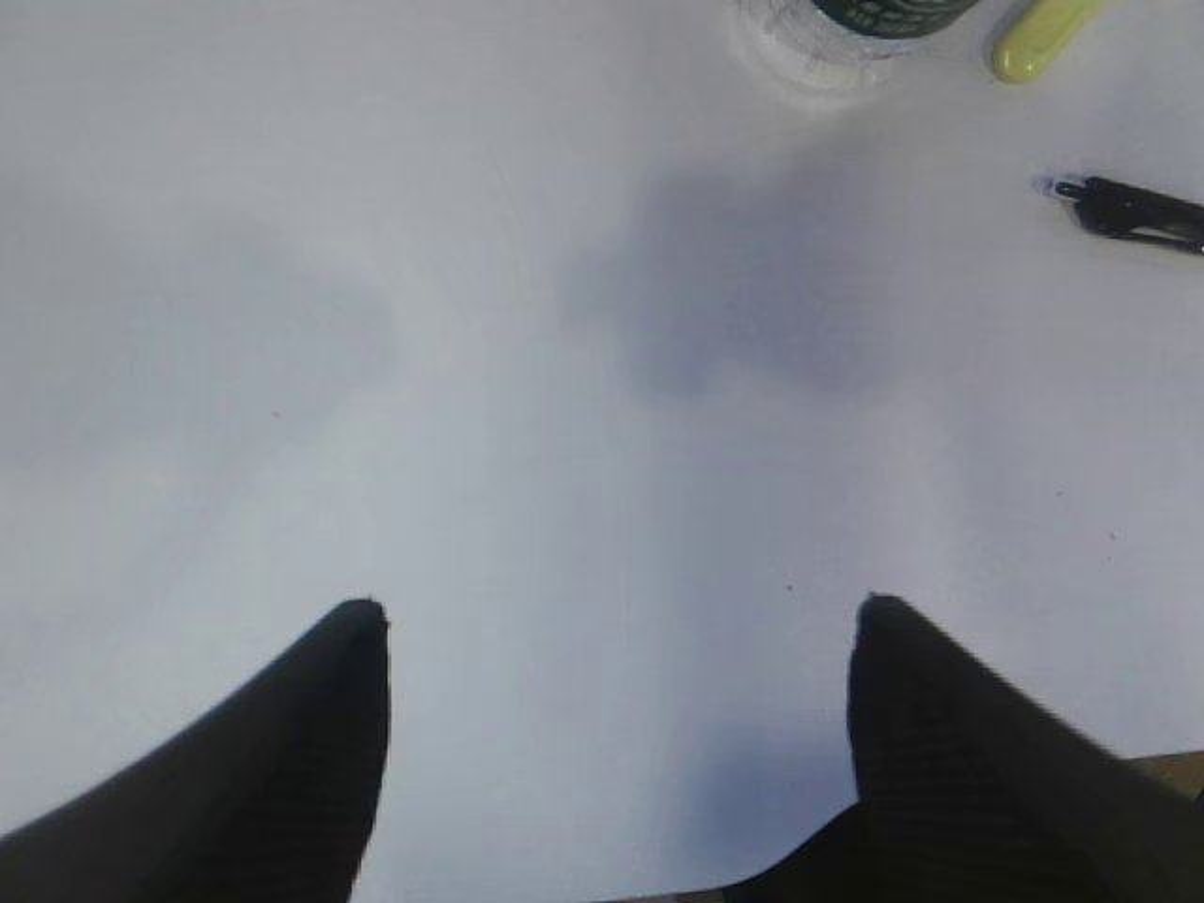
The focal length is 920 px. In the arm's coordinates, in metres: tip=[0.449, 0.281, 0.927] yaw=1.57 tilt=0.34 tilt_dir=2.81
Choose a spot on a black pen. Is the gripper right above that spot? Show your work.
Black pen: at (1129, 209)
Going straight down, the gripper lands at: (553, 507)
Gap right in the image ≈ 0.174 m
Gap up in the image ≈ 0.090 m
Image right, in the arm's axes = (cos(yaw), sin(yaw)) = (cos(1.57), sin(1.57)) = (0.001, 1.000)
Image up, in the arm's axes = (-sin(yaw), cos(yaw)) = (-1.000, 0.001)
Move = gap right · image right + gap up · image up = 0.174 · (0.001, 1.000) + 0.090 · (-1.000, 0.001) = (-0.090, 0.174) m
Target = tip + move = (0.449, 0.281) + (-0.090, 0.174) = (0.359, 0.455) m
Length of the move = √((-0.090)² + 0.174²) = 0.196 m
Lined up (within 0.02 m)? 0.196 ≥ 0.02, so no
